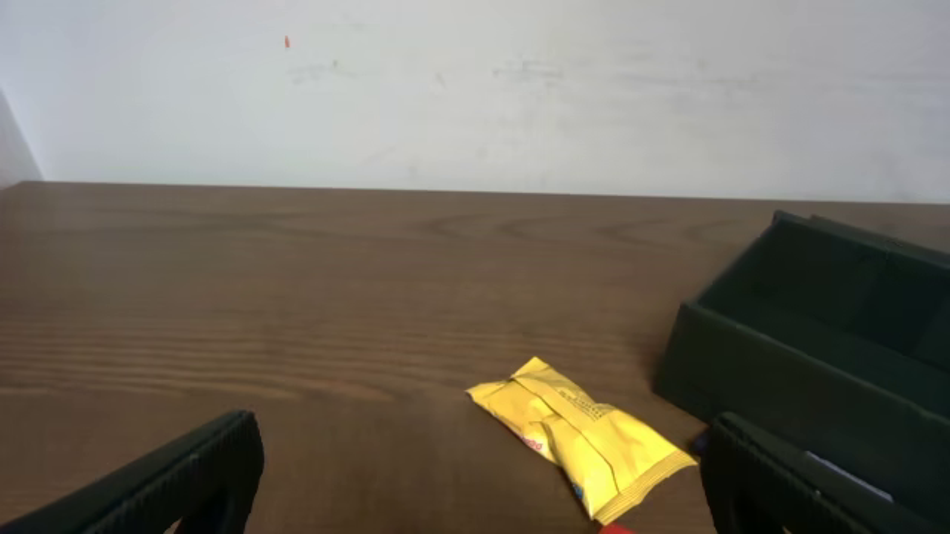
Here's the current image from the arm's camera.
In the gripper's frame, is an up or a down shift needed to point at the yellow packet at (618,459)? Down
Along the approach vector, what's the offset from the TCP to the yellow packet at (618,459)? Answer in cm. About 11.2 cm
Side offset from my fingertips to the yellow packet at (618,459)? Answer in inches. Right by 2.9 in
